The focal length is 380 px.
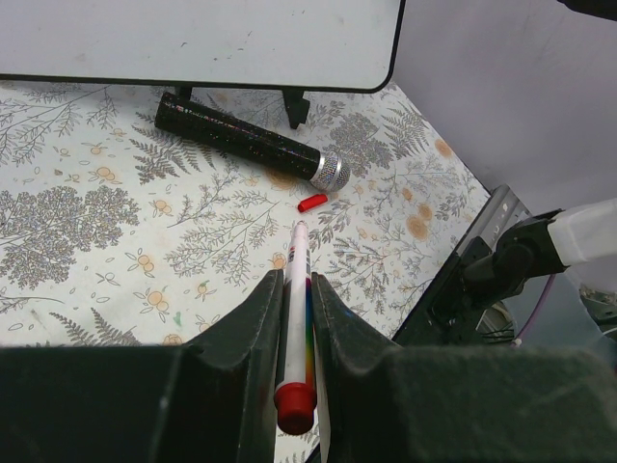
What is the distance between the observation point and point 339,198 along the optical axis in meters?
0.496

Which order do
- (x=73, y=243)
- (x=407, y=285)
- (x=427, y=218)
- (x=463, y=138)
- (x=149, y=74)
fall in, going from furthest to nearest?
(x=463, y=138) → (x=427, y=218) → (x=407, y=285) → (x=149, y=74) → (x=73, y=243)

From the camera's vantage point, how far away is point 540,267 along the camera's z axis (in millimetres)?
438

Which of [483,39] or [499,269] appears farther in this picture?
[483,39]

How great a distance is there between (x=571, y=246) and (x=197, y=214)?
1.325ft

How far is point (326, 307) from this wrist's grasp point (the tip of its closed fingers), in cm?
4.8

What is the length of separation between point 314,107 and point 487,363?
55.6cm

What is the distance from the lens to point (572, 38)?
0.562 meters

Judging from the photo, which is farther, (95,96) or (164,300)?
(95,96)

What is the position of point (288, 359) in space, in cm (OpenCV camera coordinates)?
(-0.3, 3.2, 9.7)

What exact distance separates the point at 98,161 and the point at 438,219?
0.465 meters

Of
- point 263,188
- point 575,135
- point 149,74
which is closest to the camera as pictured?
point 149,74

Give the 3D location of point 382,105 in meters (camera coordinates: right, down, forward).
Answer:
(0.139, -0.221, 0.644)

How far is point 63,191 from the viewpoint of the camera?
33.1 centimetres

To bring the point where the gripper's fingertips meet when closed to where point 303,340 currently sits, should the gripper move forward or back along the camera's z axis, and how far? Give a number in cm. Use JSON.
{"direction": "back", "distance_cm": 4.5}

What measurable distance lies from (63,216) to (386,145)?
45.6 centimetres

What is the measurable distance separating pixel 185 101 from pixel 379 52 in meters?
0.218

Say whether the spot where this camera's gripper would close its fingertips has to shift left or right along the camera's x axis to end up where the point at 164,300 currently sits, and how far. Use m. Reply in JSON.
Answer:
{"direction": "left", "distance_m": 0.119}

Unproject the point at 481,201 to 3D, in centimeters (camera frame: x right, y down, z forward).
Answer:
(32.2, -6.0, 67.0)

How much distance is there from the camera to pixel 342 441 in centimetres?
6.3

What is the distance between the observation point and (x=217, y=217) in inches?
15.55

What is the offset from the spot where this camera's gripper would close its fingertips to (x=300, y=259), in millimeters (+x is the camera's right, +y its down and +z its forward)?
(1, -8, 4)

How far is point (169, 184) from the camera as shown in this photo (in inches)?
15.13

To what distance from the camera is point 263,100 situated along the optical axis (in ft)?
1.658

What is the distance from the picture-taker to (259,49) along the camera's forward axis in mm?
387

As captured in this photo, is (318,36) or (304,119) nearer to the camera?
(318,36)

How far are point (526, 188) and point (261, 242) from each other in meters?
0.569
